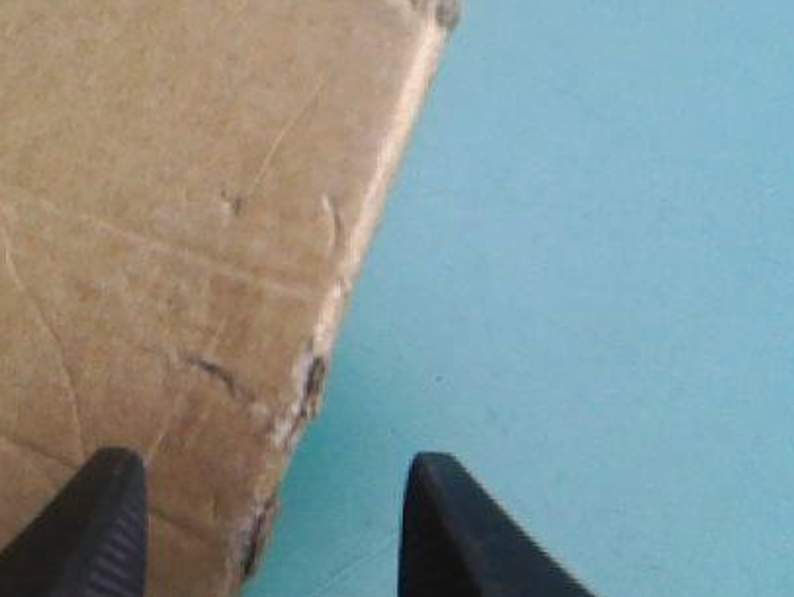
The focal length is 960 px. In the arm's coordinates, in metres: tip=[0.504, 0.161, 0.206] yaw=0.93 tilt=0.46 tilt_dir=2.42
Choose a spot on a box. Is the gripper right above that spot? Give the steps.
Box: at (94, 237)
Going straight down, the gripper lands at: (272, 514)
Gap right in the image ≈ -0.027 m
Gap up in the image ≈ 0.037 m
Image right, in the arm's axes = (cos(yaw), sin(yaw)) = (cos(0.93), sin(0.93)) = (0.598, 0.802)
Image up, in the arm's axes = (-sin(yaw), cos(yaw)) = (-0.802, 0.598)
Move = gap right × image right + gap up × image up = -0.027 × (0.598, 0.802) + 0.037 × (-0.802, 0.598) = (-0.046, 0.000) m
New position = tip + move = (0.504, 0.161) + (-0.046, 0.000) = (0.458, 0.161) m
Distance to move = √((-0.046)² + 0.000²) = 0.046 m
Lined up (within 0.02 m)? 0.046 ≥ 0.02, so no
